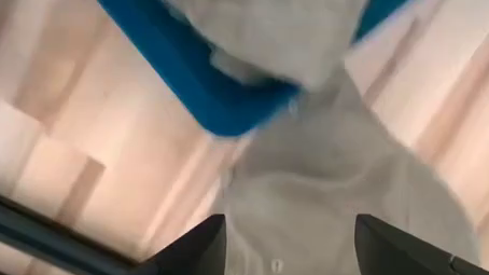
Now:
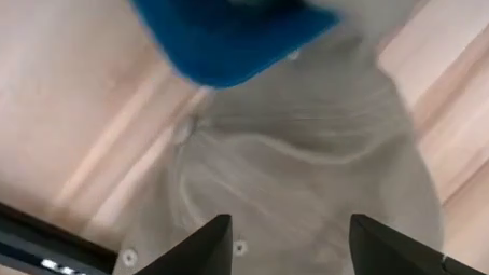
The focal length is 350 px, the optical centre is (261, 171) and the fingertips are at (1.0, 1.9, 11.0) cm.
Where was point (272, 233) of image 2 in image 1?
[301, 251]
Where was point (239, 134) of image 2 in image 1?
[266, 174]
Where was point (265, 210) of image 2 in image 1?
[293, 232]
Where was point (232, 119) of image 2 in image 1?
[259, 163]
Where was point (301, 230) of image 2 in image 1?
[326, 247]
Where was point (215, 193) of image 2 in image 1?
[253, 222]
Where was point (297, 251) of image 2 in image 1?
[325, 266]
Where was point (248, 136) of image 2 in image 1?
[272, 175]
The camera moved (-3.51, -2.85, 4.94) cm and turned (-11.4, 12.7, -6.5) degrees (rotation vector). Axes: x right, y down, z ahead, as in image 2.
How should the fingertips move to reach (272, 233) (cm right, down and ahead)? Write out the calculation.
Same point in image 1: (301, 251)
Lens distortion: small
Corrected for the turn = (301, 251) rotated by (11.4, -12.7, 6.5) degrees = (218, 179)
Shift in x = 218 - 272 = -54 px
Pixels from centre = 218 - 261 = -43 px
Depth = (focal length * move right - pixels from centre * move ahead) / shift = (350 * (-3.51) - (-43) * 4.94) / (-54) = (-1228.5 - (-212.42)) / (-54) = -1016.08 / (-54) = 18.8 cm
Right of the camera = (x - centre x) * depth / focal length = (272 - 261) * 18.8 / 350 = 0.6 cm
Down from the camera = (y - centre y) * depth / focal length = (233 - 171) * 18.8 / 350 = 3.3 cm
From the fingertips = (right, down, depth) - fingertips = (0.6, 3.3, 18.8) - (1.0, 1.9, 11.0) = (-0.4, 1.4, 7.8) cm
Between the fingers? no
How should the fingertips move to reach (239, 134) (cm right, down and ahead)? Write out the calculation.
Same point in image 1: (266, 174)
Lens distortion: small
Corrected for the turn = (266, 174) rotated by (11.4, -12.7, 6.5) degrees = (190, 99)
Shift in x = 190 - 239 = -49 px
Pixels from centre = 190 - 261 = -71 px
Depth = (focal length * move right - pixels from centre * move ahead) / shift = (350 * (-3.51) - (-71) * 4.94) / (-49) = (-1228.5 - (-350.74)) / (-49) = -877.76 / (-49) = 17.9 cm
Right of the camera = (x - centre x) * depth / focal length = (239 - 261) * 17.9 / 350 = -1.1 cm
Down from the camera = (y - centre y) * depth / focal length = (134 - 171) * 17.9 / 350 = -1.9 cm
From the fingertips = (right, down, depth) - fingertips = (-1.1, -1.9, 17.9) - (1.0, 1.9, 11.0) = (-2.1, -3.8, 6.9) cm
Between the fingers? no
